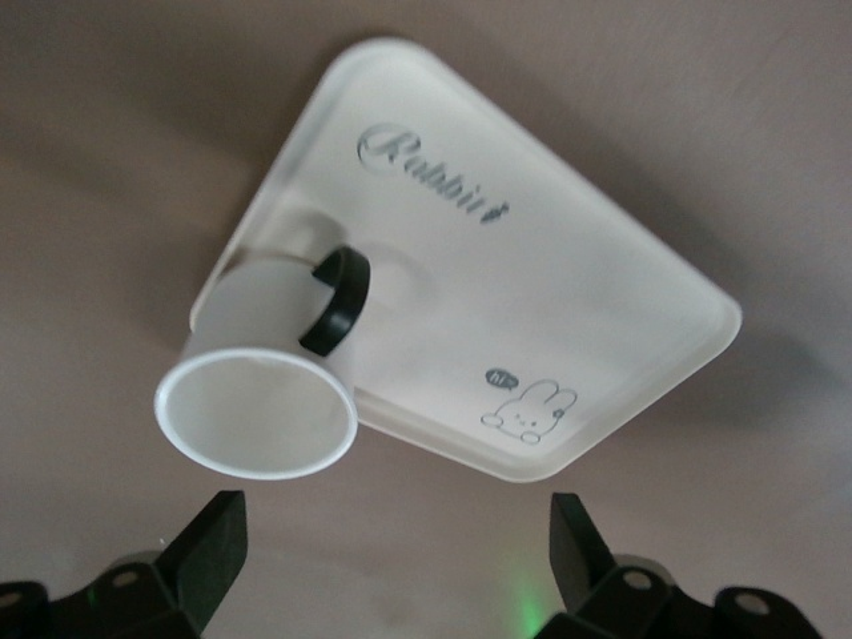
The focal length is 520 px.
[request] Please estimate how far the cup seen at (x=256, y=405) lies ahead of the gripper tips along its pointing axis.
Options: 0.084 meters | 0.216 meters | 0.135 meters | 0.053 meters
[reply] 0.135 meters
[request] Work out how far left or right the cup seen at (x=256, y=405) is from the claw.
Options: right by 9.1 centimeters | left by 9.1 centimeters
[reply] left by 9.1 centimeters
